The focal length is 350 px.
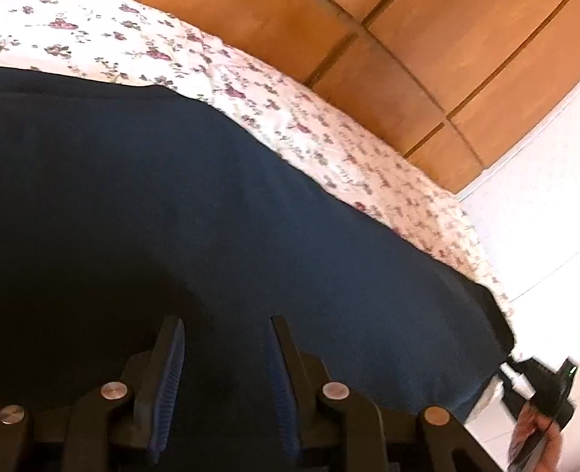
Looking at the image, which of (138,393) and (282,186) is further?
(282,186)

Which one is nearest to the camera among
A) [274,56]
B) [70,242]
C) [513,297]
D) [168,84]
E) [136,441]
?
[136,441]

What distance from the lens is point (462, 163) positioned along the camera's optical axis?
0.95 meters

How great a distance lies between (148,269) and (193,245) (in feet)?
0.09

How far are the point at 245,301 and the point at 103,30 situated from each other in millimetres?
301

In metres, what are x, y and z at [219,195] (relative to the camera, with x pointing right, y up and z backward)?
(-0.038, 0.022, -0.184)

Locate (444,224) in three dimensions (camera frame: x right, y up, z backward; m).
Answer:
(0.341, 0.022, -0.701)

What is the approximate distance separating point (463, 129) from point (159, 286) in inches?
36.58

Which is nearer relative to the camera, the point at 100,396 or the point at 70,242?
the point at 100,396

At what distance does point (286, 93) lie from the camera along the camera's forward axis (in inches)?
18.35

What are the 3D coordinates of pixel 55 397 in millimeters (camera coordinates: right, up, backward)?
(-77, -57, -87)

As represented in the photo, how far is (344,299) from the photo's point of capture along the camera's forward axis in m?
0.22

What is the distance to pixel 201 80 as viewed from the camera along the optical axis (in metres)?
0.32

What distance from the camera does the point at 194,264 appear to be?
0.508ft

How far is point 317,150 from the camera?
411mm

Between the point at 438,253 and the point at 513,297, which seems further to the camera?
the point at 513,297

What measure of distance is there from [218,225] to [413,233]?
1.318 feet

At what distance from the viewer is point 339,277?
0.22 meters

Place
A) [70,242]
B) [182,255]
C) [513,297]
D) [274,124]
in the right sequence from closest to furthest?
1. [70,242]
2. [182,255]
3. [274,124]
4. [513,297]

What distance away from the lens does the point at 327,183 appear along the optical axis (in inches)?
14.73

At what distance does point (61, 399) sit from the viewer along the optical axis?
88 mm

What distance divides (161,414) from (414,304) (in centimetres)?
24.3

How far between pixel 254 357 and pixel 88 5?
1.282 ft
